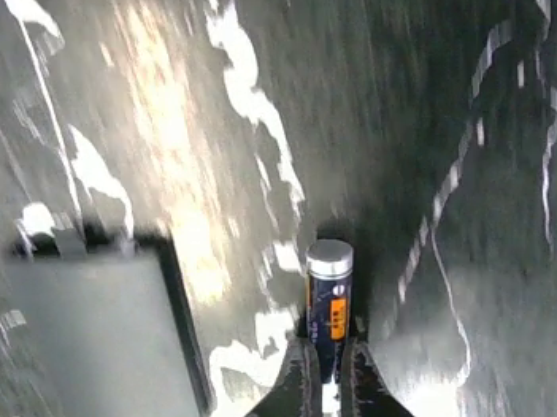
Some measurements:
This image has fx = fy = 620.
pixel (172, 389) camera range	16.0cm.
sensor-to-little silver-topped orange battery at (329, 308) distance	13.3cm.
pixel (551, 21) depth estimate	11.0cm.
